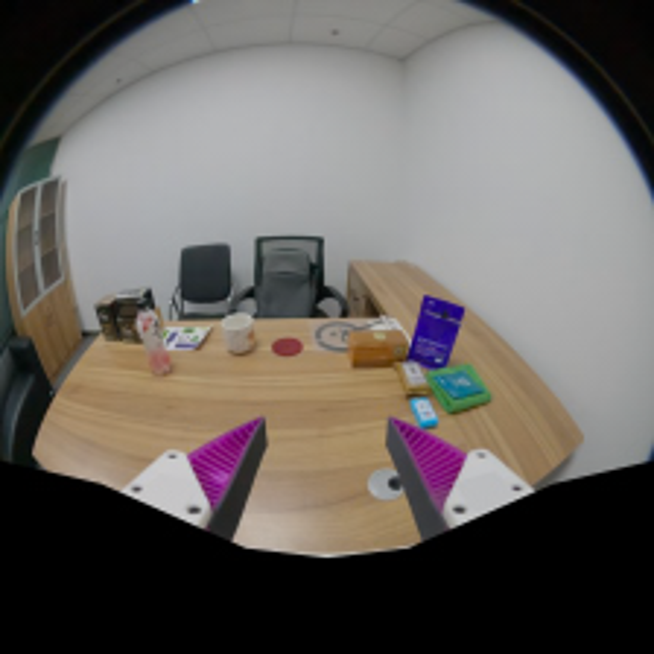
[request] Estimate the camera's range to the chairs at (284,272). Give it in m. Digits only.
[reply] 1.391
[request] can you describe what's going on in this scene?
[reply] it's an office with white walls and a curved wooden desk holding a mug, a bottle, some boxes and a few colourful packages. a couple of dark chairs sit behind the desk, and there's a wooden cabinet with glass doors on the left. two gripper fingers with purple ridged pads reach in from the bottom.
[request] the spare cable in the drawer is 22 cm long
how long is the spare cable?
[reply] 22 cm
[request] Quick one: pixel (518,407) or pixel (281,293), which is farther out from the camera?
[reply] pixel (281,293)
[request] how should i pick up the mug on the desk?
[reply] keep it upright and grip it gently by the sides
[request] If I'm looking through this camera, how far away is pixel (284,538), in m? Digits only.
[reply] 0.280
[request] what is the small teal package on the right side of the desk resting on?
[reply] a green package
